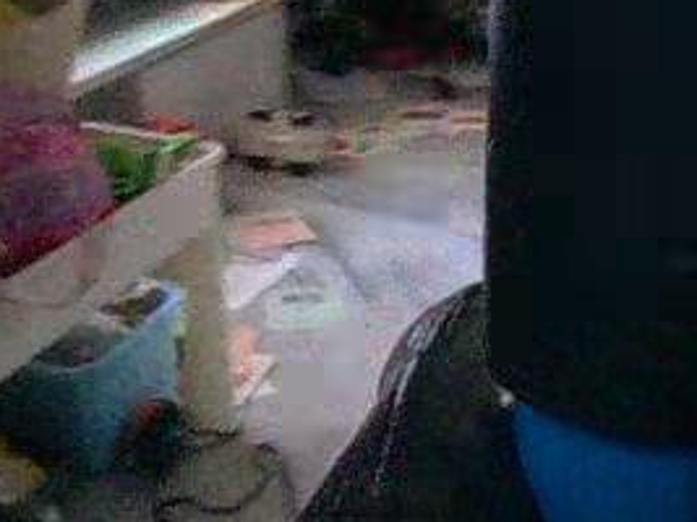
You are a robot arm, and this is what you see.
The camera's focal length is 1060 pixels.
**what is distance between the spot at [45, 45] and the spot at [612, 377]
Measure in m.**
Just about 1.231 metres.

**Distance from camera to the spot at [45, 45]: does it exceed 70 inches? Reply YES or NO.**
NO

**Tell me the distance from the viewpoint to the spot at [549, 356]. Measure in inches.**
The camera is 2.4 inches from the spot at [549, 356].

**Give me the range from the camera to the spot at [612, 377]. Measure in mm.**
The depth is 58 millimetres.

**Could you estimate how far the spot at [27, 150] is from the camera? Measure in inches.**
The depth is 40.9 inches.

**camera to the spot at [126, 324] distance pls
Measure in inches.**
53.6 inches or so.

